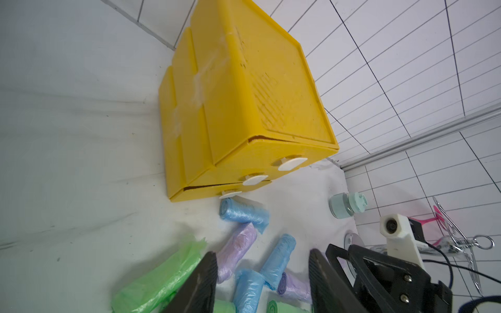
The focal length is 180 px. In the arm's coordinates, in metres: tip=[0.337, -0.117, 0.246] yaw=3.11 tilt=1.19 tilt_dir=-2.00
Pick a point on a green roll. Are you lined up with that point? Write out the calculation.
Green roll: pixel (154, 288)
Going straight down, the gripper lands at: (140, 267)
Error right in the image ≈ 0.013 m
Error up in the image ≈ -0.021 m
Image right, in the arm's axes = (cos(yaw), sin(yaw)) = (cos(3.11), sin(3.11)) = (-1.000, 0.032)
Image up, in the arm's axes = (-sin(yaw), cos(yaw)) = (-0.032, -1.000)
Move = error right × image right + error up × image up = 0.013 × (-1.000, 0.032) + (-0.021) × (-0.032, -1.000) = (-0.012, 0.021) m
Target = tip + move = (0.337, -0.117) + (-0.012, 0.021) = (0.325, -0.096) m
Distance to move = √((-0.012)² + 0.021²) = 0.024 m
Lined up (within 0.02 m)? 0.024 ≥ 0.02, so no
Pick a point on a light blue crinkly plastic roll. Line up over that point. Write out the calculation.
Light blue crinkly plastic roll: pixel (249, 279)
Going straight down, the gripper lands at: (140, 267)
Error right in the image ≈ 0.166 m
Error up in the image ≈ -0.016 m
Image right, in the arm's axes = (cos(yaw), sin(yaw)) = (cos(3.11), sin(3.11)) = (-1.000, 0.032)
Image up, in the arm's axes = (-sin(yaw), cos(yaw)) = (-0.032, -1.000)
Move = error right × image right + error up × image up = 0.166 × (-1.000, 0.032) + (-0.016) × (-0.032, -1.000) = (-0.165, 0.021) m
Target = tip + move = (0.337, -0.117) + (-0.165, 0.021) = (0.172, -0.096) m
Distance to move = √((-0.165)² + 0.021²) = 0.166 m
Lined up already (within 0.02 m)? 0.166 ≥ 0.02, so no
